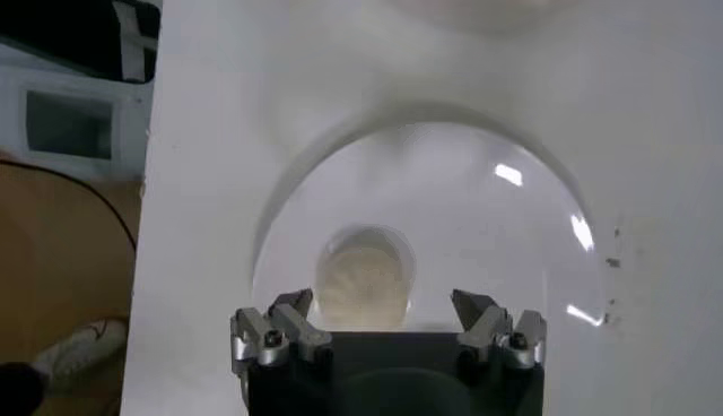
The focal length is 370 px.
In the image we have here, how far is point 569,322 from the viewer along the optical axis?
0.345m

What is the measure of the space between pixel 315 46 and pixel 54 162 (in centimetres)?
78.3

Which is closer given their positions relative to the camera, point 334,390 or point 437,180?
point 334,390

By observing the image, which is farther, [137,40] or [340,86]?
[137,40]

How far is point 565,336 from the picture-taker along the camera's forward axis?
0.346m

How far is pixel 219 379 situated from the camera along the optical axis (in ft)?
1.065

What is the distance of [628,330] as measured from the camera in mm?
368

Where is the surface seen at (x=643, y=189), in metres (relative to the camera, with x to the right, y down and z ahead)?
(0.276, -0.020, 0.364)

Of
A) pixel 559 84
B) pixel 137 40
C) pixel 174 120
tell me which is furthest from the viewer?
pixel 137 40

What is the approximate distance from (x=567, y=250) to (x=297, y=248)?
24.6 centimetres

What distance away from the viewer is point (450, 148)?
1.047 ft

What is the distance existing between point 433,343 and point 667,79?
385 mm

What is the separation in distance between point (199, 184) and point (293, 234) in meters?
0.093

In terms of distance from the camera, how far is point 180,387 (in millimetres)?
321

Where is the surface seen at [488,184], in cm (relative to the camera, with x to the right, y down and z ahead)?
(11.1, -2.2, 33.4)

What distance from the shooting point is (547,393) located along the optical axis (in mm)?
347

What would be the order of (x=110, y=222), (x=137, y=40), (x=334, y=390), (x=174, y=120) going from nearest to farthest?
1. (x=334, y=390)
2. (x=174, y=120)
3. (x=137, y=40)
4. (x=110, y=222)

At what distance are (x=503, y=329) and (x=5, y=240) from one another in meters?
1.298

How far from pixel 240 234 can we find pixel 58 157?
0.737 metres

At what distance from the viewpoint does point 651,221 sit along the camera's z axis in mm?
366

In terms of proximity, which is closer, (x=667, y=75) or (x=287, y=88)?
(x=287, y=88)

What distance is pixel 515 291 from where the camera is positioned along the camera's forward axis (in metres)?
0.349

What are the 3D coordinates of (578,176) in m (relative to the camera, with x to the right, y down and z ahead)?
(0.207, -0.032, 0.356)
